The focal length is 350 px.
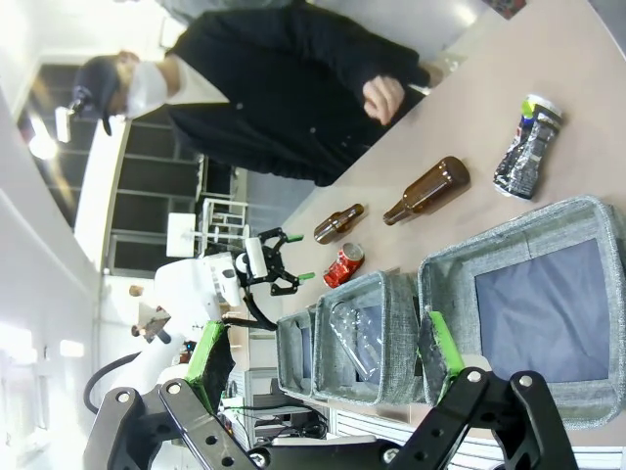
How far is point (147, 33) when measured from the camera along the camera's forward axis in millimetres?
4282

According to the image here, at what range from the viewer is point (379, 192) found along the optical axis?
75.4cm

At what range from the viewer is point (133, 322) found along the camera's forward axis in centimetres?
477.2

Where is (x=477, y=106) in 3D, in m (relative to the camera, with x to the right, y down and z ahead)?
(0.260, -0.214, 0.496)

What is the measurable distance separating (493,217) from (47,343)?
357.7 centimetres

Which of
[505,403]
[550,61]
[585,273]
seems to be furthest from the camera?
[550,61]

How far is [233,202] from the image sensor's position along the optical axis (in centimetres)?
559.6

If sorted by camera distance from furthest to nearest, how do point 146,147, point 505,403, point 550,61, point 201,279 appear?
point 146,147 → point 201,279 → point 550,61 → point 505,403

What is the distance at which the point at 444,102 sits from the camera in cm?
57.1

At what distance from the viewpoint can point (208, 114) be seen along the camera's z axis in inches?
31.69

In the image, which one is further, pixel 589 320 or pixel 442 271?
pixel 442 271

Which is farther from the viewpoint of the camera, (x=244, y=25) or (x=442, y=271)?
(x=244, y=25)

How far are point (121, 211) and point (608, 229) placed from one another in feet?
20.328

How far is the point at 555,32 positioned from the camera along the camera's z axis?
1.137 feet

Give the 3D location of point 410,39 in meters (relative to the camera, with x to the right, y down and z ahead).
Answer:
(0.541, -1.127, 1.727)

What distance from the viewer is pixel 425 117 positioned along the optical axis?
2.032 ft

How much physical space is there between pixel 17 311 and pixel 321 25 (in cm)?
289.4

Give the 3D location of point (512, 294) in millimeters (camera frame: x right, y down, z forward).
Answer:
(262, 70, 417)

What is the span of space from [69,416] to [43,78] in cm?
465.1

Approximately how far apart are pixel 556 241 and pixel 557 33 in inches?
11.26

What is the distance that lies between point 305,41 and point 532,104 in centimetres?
55.6

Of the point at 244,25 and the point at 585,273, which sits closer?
the point at 585,273

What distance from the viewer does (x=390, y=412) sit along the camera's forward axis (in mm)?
637
